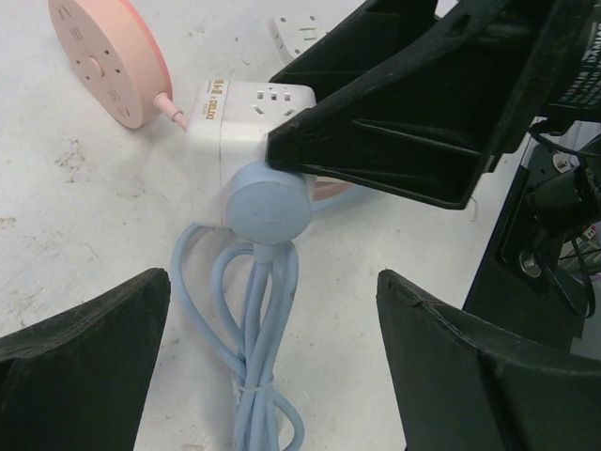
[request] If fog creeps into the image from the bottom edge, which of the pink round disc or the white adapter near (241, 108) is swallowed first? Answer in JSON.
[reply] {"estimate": "the white adapter"}
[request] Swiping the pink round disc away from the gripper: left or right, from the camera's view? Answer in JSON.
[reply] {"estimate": "left"}
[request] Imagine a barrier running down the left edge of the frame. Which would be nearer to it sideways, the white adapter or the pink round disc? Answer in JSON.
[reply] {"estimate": "the pink round disc"}
